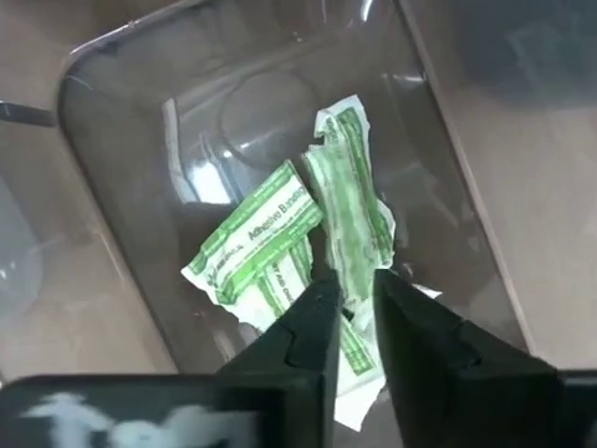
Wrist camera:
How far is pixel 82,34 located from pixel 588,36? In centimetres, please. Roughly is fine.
17
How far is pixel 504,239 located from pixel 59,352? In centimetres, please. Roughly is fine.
16
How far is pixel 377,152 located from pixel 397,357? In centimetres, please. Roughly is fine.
7
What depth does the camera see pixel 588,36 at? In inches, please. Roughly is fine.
5
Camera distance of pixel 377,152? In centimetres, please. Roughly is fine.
14
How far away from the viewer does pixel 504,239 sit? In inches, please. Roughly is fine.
5
